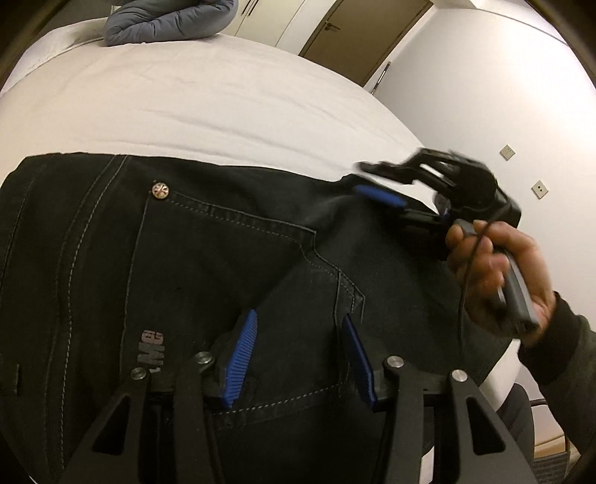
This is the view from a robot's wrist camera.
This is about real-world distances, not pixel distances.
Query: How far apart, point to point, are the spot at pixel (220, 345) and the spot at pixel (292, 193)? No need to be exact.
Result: ~13 centimeters
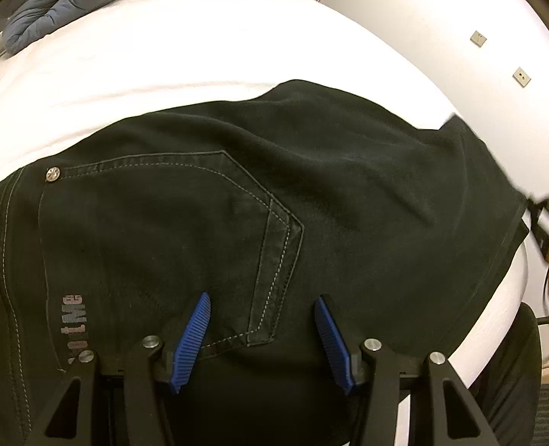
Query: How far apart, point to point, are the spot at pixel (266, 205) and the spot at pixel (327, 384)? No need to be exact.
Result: ~11 centimeters
